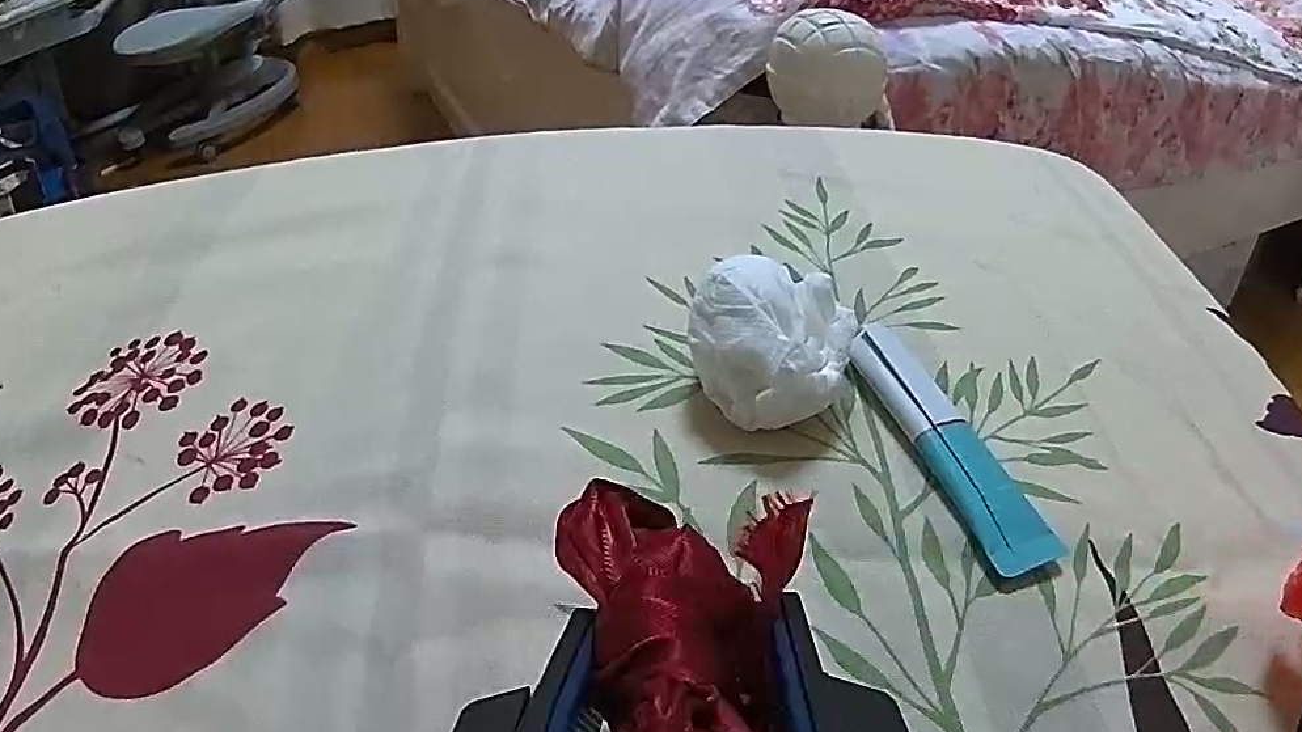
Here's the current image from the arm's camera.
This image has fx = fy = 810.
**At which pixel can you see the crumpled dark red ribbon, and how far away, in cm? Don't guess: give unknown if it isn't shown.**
(x=679, y=676), 10 cm

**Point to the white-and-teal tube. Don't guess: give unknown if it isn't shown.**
(x=959, y=449)

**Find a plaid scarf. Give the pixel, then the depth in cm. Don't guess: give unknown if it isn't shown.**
unknown

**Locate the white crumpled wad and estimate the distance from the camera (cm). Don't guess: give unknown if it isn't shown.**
(x=770, y=335), 21 cm

